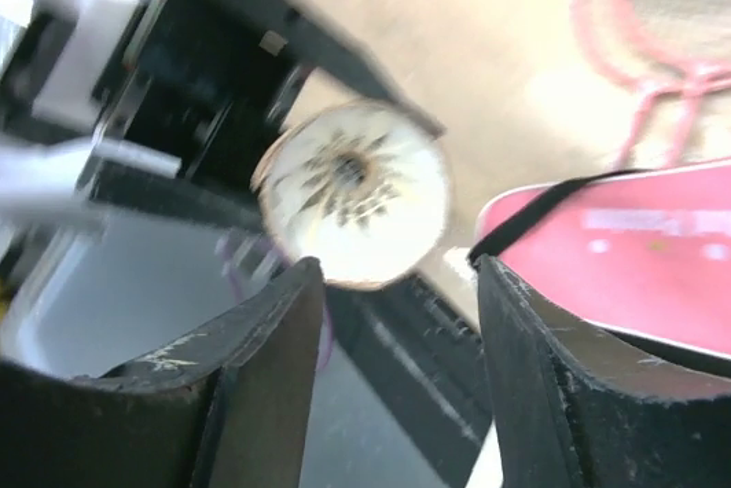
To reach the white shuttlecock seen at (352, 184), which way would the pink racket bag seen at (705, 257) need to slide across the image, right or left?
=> Left
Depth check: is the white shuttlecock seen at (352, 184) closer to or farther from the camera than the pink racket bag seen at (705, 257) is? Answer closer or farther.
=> Closer
